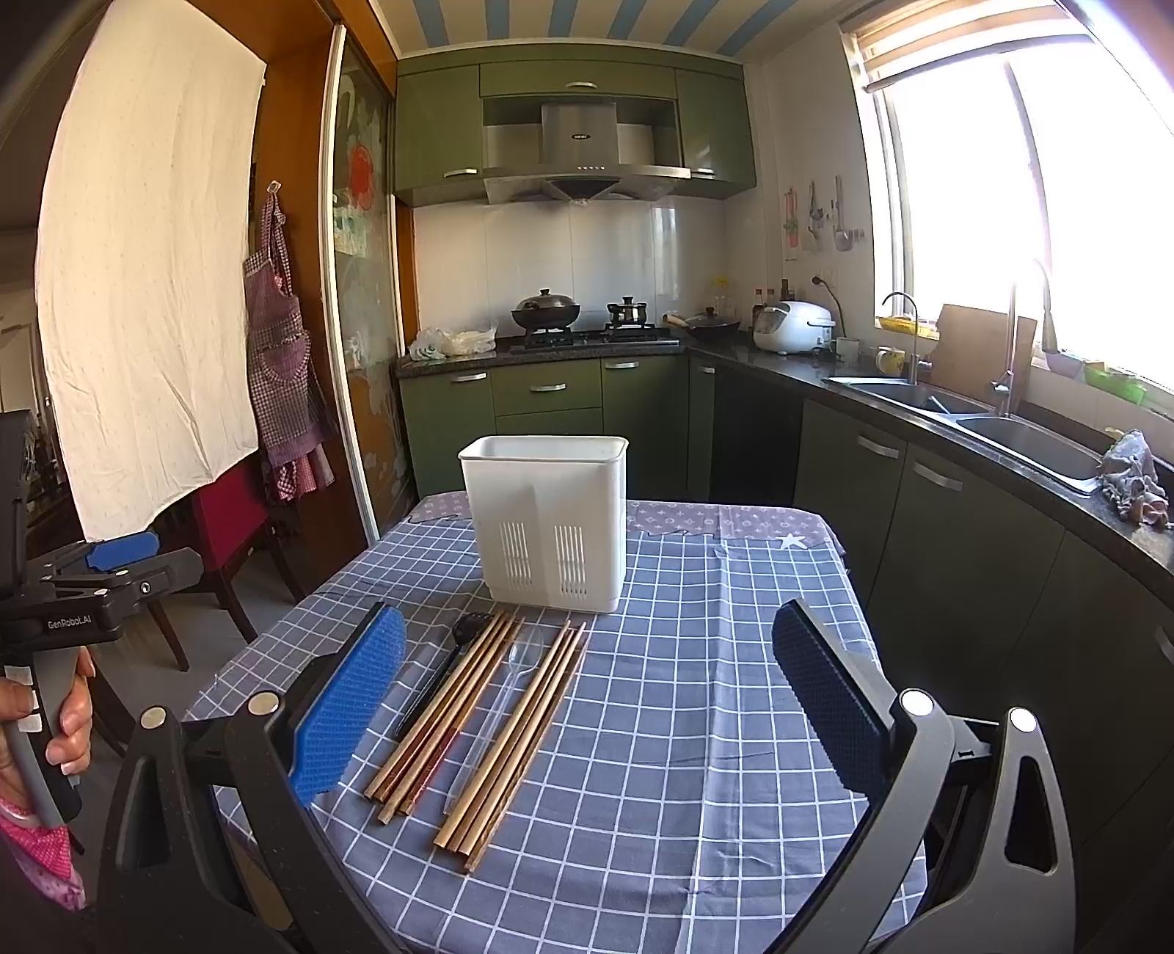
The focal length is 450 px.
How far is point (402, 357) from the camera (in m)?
1.939
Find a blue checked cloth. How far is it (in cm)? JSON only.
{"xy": [679, 813], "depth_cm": 22.3}
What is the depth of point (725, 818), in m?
0.214
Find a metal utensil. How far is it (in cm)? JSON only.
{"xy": [470, 624], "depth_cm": 41.2}
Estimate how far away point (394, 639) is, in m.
0.105
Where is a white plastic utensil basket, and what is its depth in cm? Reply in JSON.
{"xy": [548, 501], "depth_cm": 38.2}
